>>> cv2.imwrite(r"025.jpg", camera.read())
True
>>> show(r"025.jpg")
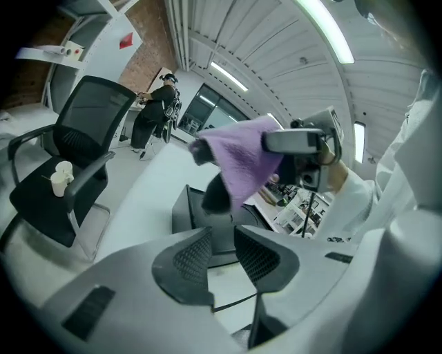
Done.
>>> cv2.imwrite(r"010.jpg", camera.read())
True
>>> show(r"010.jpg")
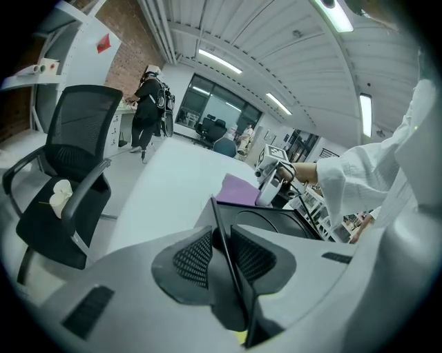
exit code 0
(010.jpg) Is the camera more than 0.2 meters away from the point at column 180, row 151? yes
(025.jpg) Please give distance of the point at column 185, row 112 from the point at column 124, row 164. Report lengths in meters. Looks like 3.59 meters.
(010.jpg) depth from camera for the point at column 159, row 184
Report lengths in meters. 0.25 meters from the camera.
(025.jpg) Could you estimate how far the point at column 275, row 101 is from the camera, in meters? About 2.47 meters from the camera.
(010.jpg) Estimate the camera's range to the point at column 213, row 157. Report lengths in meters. Roughly 0.61 meters from the viewpoint.
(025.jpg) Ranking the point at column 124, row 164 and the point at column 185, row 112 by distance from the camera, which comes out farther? the point at column 185, row 112
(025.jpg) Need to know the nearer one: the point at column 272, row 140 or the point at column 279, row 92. That would be the point at column 272, row 140.
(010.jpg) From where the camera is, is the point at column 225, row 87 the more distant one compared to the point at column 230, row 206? yes
